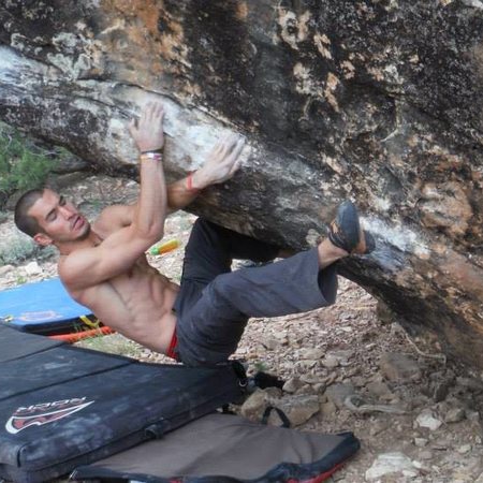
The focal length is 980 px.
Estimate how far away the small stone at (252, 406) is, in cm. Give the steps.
Opposite edges: (262, 389), (247, 418)
Actual span ≈ 14.0 cm
Span in the image = √((262 − 247)² + (418 − 389)²) = 33 px
Distance from the camera = focal length × actual span ÷ span in the image = 980 × 14.0 ÷ 33 = 415.8 cm
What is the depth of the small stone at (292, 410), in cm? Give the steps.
Opposite edges: (271, 404), (320, 404)
Actual span ≈ 21.0 cm
Span in the image = 320 − 271 = 49 px
Distance from the camera = focal length × actual span ÷ span in the image = 980 × 21.0 ÷ 49 = 420.0 cm
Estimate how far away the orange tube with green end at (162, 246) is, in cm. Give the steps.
Opposite edges: (148, 252), (180, 243)
Actual span ≈ 24.2 cm
Span in the image = √((180 − 148)² + (252 − 243)²) = 33 px
Distance from the camera = focal length × actual span ÷ span in the image = 980 × 24.2 ÷ 33 = 718.7 cm
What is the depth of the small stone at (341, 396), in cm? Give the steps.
Opposite edges: (323, 394), (355, 394)
Actual span ≈ 14.1 cm
Span in the image = 355 − 323 = 32 px
Distance from the camera = focal length × actual span ÷ span in the image = 980 × 14.1 ÷ 32 = 431.8 cm
